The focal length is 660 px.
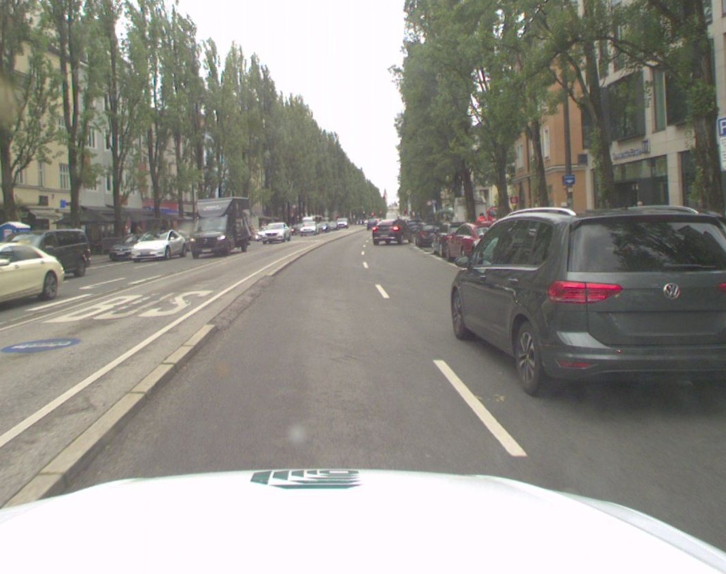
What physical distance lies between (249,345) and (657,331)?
4787 millimetres

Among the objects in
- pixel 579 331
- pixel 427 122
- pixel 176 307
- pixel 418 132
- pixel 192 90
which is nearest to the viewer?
pixel 579 331

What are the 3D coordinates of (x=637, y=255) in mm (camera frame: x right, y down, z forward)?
(1969, -245, 5063)

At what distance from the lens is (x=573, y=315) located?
17.2 feet

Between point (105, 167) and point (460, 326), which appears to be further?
point (105, 167)

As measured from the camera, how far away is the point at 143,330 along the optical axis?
926 centimetres

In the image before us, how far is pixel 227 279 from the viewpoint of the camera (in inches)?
704

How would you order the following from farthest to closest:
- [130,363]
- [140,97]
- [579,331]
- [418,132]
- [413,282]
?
[418,132]
[140,97]
[413,282]
[130,363]
[579,331]

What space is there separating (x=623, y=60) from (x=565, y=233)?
15.3 m

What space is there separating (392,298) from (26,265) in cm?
872

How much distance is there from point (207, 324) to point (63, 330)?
2.25 meters

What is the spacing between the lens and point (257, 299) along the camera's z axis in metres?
13.2

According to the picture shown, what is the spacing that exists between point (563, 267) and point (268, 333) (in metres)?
4.89

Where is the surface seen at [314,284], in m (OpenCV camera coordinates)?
(-1.28, -0.09, 16.49)

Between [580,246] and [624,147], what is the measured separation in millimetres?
34090

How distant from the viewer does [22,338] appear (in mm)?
9119

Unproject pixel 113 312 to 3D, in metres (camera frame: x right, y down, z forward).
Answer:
(-4.54, 0.46, 11.60)

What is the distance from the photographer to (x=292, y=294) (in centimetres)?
1421

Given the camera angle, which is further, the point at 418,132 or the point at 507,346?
the point at 418,132

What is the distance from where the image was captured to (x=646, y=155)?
112 feet

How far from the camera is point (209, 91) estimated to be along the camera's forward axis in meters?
67.3

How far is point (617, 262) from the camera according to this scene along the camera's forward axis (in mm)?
5227

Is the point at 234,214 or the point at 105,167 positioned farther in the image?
the point at 105,167
